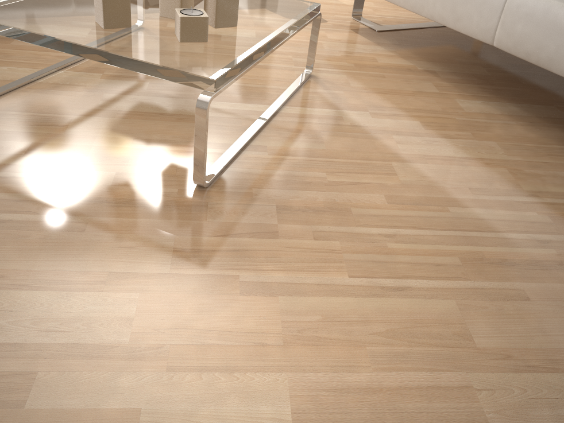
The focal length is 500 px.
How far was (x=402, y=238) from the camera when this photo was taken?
104cm

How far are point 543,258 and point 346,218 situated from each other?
1.31 ft

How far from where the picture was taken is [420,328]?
2.83 ft

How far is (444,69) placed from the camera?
1870 millimetres

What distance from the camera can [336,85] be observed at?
5.34ft

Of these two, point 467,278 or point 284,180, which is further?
point 284,180

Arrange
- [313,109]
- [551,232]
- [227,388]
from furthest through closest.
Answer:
1. [313,109]
2. [551,232]
3. [227,388]

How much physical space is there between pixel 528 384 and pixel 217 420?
0.46m

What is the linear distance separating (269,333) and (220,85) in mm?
480

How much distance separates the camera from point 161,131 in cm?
126

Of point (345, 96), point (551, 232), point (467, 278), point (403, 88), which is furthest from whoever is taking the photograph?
point (403, 88)

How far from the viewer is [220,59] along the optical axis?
3.42 ft

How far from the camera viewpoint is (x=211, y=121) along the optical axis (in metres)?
1.33

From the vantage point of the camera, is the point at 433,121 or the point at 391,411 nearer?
the point at 391,411

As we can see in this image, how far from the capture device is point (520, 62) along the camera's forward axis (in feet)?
6.68

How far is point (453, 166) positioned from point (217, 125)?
62 cm

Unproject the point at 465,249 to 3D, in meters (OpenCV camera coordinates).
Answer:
(0.37, 0.07, 1.03)

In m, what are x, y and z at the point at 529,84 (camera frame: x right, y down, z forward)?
(0.93, -0.47, 1.84)

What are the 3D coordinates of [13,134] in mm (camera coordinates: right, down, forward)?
(-637, -182, 1175)

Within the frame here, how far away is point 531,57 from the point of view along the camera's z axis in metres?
1.44

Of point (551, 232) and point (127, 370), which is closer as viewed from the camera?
point (127, 370)

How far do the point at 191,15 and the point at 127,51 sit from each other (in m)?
0.17

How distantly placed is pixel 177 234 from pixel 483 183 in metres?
0.75
